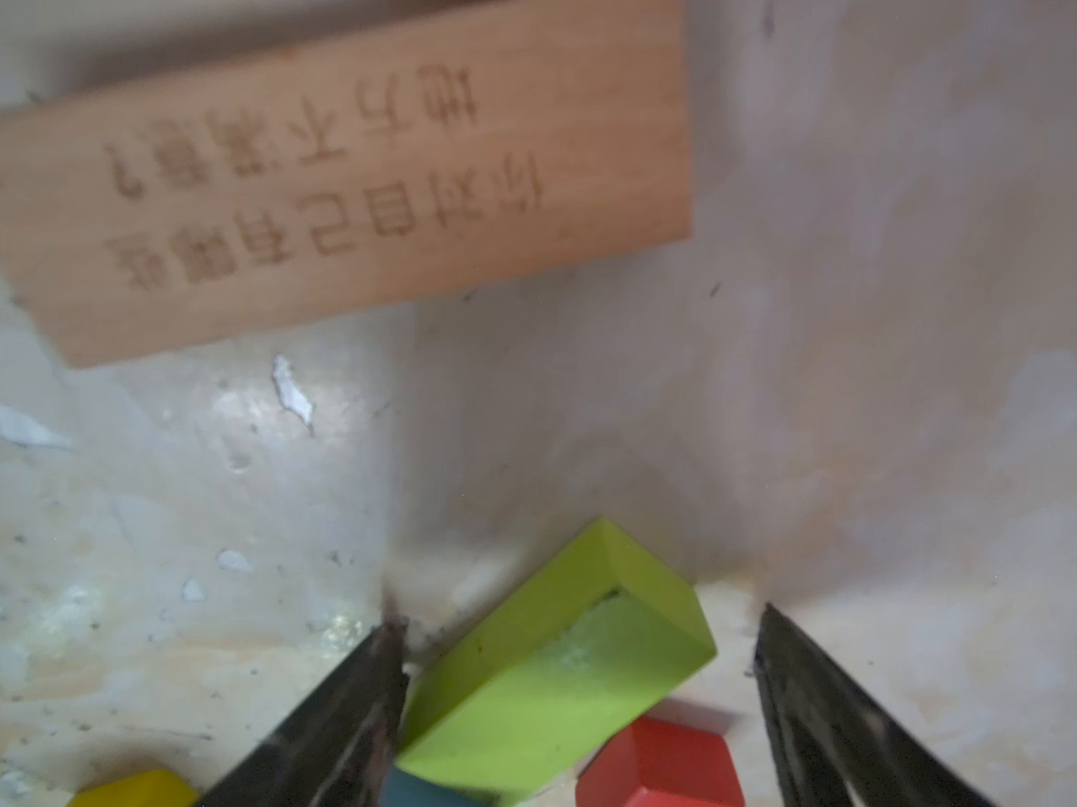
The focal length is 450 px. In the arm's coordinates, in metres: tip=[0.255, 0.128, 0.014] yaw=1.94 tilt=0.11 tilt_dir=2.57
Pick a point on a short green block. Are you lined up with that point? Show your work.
Short green block: at (598, 634)
Going straight down, the gripper lands at: (586, 650)
Offset right in the picture: about 0.001 m
Offset up in the picture: about 0.017 m
Picture right, in the arm's axes = (cos(yaw), sin(yaw)) = (cos(1.94), sin(1.94)) = (-0.361, 0.933)
Picture up, in the arm's axes = (-sin(yaw), cos(yaw)) = (-0.933, -0.361)
Move = offset right * picture right + offset up * picture up = 0.001 * (-0.361, 0.933) + 0.017 * (-0.933, -0.361) = (-0.016, -0.005) m
Goal = tip + move = (0.255, 0.128) + (-0.016, -0.005) = (0.239, 0.123) m
Distance to move = sqrt((-0.016)^2 + (-0.005)^2) = 0.017 m
Lined up (within 0.02 m)? 0.017 < 0.02, so yes
